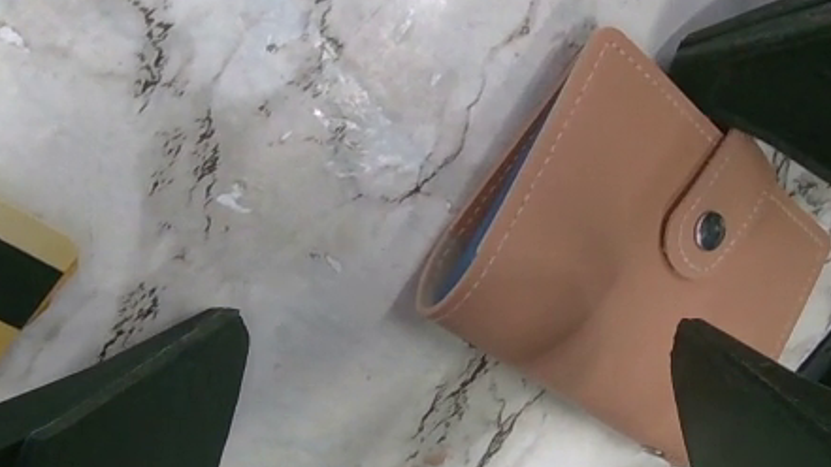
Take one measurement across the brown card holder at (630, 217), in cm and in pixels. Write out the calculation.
Physical size ≈ 7.7 cm
Opposite edges: (544, 384), (733, 132)
Apparent size = √((733 - 544)² + (384 - 132)²) = 315 px
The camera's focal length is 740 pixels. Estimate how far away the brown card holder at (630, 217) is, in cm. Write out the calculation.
Distance = focal length × physical size / apparent size = 740 × 7.7 / 315 = 18.1 cm
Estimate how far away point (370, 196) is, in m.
0.160
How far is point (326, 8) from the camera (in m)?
0.145
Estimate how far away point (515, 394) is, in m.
0.194
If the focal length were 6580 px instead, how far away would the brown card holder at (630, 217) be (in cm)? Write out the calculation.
Distance = focal length × physical size / apparent size = 6580 × 7.7 / 315 = 160.8 cm
